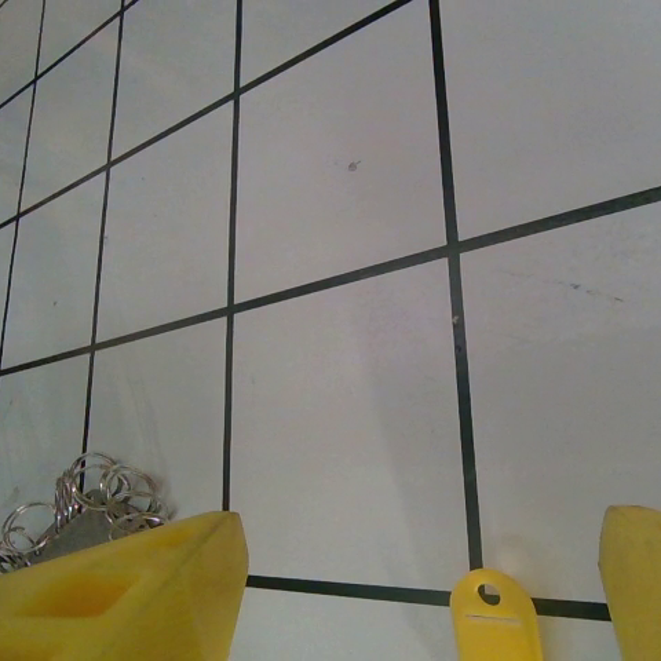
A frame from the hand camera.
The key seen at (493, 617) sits 55 mm from the gripper's fingertips.
